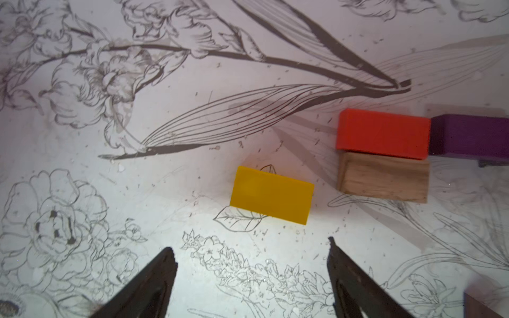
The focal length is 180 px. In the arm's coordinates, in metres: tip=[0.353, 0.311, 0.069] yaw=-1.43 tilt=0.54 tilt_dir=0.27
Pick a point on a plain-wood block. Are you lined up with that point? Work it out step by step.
Plain-wood block: pixel (384, 177)
Spot straight below the gripper: (256, 224)
Gap right in the image ~ 0.095 m
Gap up in the image ~ 0.039 m
Image right, in the arm's axes = (cos(yaw), sin(yaw)) = (cos(-1.43), sin(-1.43)) = (0.140, -0.990)
Image up, in the arm's axes = (-sin(yaw), cos(yaw)) = (0.990, 0.140)
Move = gap right * image right + gap up * image up = 0.095 * (0.140, -0.990) + 0.039 * (0.990, 0.140) = (0.052, -0.089) m
Goal = tip + move = (0.353, 0.311) + (0.052, -0.089) = (0.405, 0.222) m
Length of the move = sqrt(0.052**2 + (-0.089)**2) = 0.103 m
Lined up (within 0.02 m)? 0.103 >= 0.02, so no
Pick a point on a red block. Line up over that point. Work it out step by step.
Red block: pixel (382, 133)
Spot straight below the gripper: (256, 224)
Gap right in the image ~ 0.095 m
Gap up in the image ~ 0.070 m
Image right, in the arm's axes = (cos(yaw), sin(yaw)) = (cos(-1.43), sin(-1.43)) = (0.140, -0.990)
Image up, in the arm's axes = (-sin(yaw), cos(yaw)) = (0.990, 0.140)
Move = gap right * image right + gap up * image up = 0.095 * (0.140, -0.990) + 0.070 * (0.990, 0.140) = (0.083, -0.084) m
Goal = tip + move = (0.353, 0.311) + (0.083, -0.084) = (0.436, 0.227) m
Length of the move = sqrt(0.083**2 + (-0.084)**2) = 0.118 m
Lined up before the move (within 0.02 m)? 0.118 >= 0.02, so no
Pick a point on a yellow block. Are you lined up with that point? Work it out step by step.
Yellow block: pixel (272, 195)
Spot straight below the gripper: (256, 224)
Gap right in the image ~ 0.012 m
Gap up in the image ~ 0.027 m
Image right, in the arm's axes = (cos(yaw), sin(yaw)) = (cos(-1.43), sin(-1.43)) = (0.140, -0.990)
Image up, in the arm's axes = (-sin(yaw), cos(yaw)) = (0.990, 0.140)
Move = gap right * image right + gap up * image up = 0.012 * (0.140, -0.990) + 0.027 * (0.990, 0.140) = (0.028, -0.008) m
Goal = tip + move = (0.353, 0.311) + (0.028, -0.008) = (0.381, 0.303) m
Length of the move = sqrt(0.028**2 + (-0.008)**2) = 0.029 m
Lined up (within 0.02 m)? 0.029 >= 0.02, so no
